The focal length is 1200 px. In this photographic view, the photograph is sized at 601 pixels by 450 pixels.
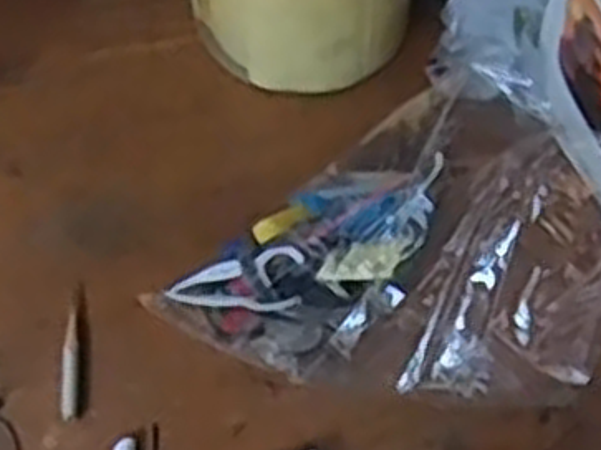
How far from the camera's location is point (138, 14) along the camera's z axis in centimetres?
67.0

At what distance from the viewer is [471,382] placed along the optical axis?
0.518 meters

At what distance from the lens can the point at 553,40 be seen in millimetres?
588

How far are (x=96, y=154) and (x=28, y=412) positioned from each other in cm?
14.0

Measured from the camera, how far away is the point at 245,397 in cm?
55.7

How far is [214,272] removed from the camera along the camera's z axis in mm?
566

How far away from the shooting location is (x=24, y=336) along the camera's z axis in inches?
22.70

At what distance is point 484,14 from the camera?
1.963 ft

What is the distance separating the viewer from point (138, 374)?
0.565 m

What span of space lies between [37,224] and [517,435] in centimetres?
25.5

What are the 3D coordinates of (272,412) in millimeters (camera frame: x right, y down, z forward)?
(-13, 86, 558)

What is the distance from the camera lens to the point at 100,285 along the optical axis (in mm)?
585

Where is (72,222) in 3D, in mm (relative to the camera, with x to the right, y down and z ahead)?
(-114, -2, 603)

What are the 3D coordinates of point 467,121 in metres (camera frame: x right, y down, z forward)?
(0.084, -0.052, 0.595)

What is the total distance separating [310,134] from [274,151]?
0.022 metres
